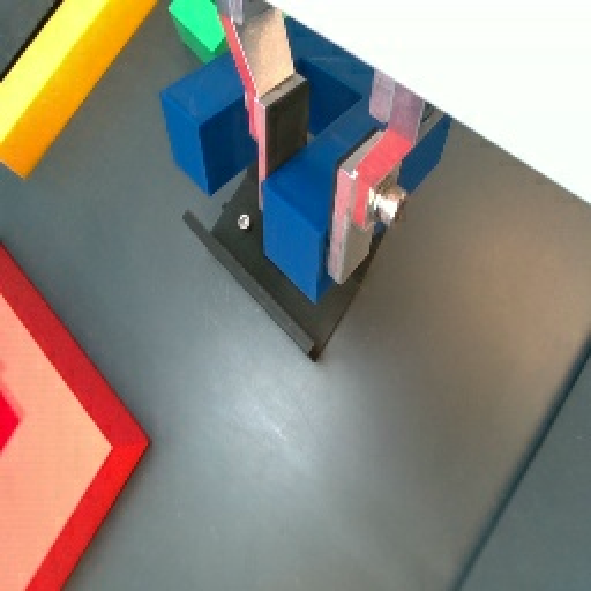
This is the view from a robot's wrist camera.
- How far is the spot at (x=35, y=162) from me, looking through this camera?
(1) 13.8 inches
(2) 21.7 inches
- (1)
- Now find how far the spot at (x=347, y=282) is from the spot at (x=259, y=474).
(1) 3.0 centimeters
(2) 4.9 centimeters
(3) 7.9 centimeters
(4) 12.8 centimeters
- (4)
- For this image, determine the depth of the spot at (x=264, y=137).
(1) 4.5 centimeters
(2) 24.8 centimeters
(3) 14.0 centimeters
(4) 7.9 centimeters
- (3)
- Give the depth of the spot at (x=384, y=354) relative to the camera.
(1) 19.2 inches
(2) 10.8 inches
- (2)
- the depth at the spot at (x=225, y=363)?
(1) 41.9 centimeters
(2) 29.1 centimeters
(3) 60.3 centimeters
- (2)
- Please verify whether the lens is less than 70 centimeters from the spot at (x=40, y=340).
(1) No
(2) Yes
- (2)
